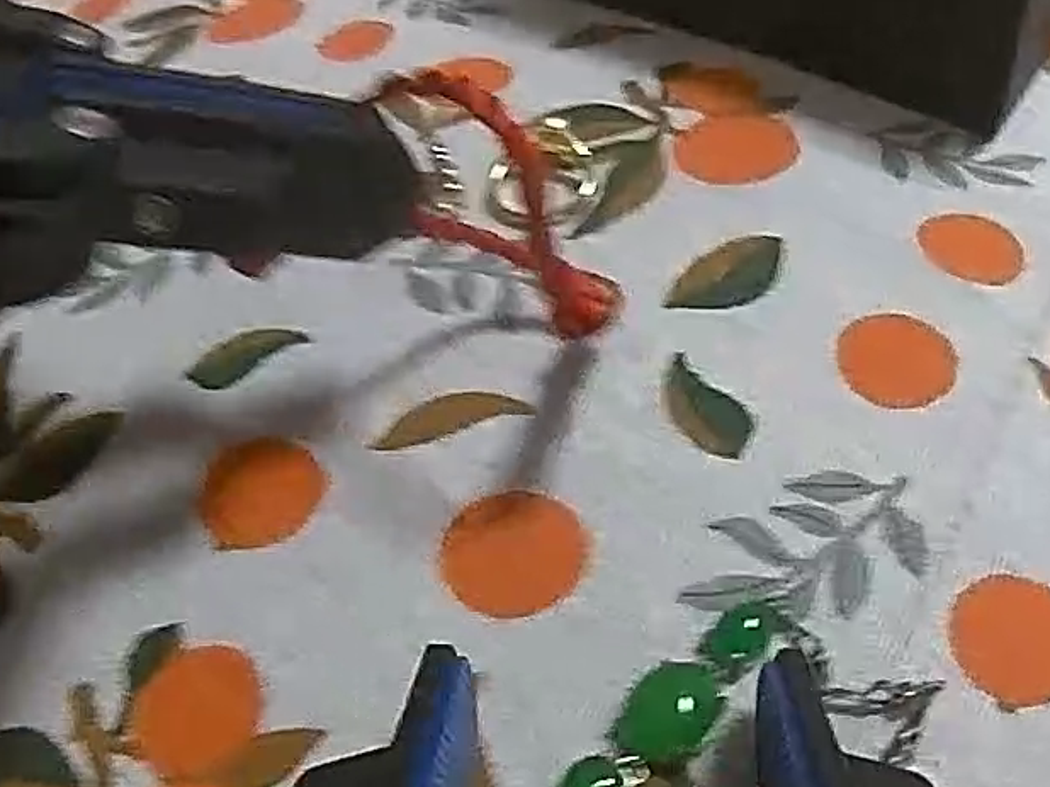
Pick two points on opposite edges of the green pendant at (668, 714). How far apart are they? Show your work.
True size ≈ 1.5 cm
Edge pixels: (643, 760), (697, 663)
Size in pixels = √((697 - 643)² + (760 - 663)²) = 111 px
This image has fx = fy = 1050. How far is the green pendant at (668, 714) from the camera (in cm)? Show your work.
Depth = focal length × true size / size in pixels = 1050 × 1.5 / 111 = 14.2 cm
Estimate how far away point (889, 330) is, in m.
0.17
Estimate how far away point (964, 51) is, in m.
0.20
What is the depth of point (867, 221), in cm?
19.4
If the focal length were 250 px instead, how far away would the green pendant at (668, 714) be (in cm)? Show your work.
Depth = focal length × true size / size in pixels = 250 × 1.5 / 111 = 3.4 cm
